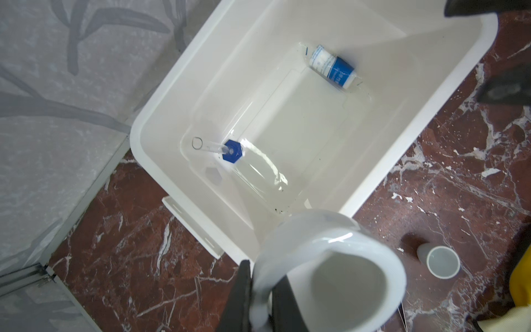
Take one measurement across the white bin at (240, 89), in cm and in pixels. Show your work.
Physical span ≈ 23.5 cm
Opposite edges: (210, 17), (392, 166)
Apparent span = √((392 − 210)² + (166 − 17)²) = 235 px
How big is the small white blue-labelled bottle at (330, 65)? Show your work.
Physical span ≈ 11.7 cm
Opposite edges: (301, 46), (352, 80)
Apparent span = √((352 − 301)² + (80 − 46)²) = 61 px
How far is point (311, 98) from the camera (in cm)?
35.4
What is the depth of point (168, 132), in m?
0.242
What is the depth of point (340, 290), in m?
0.104
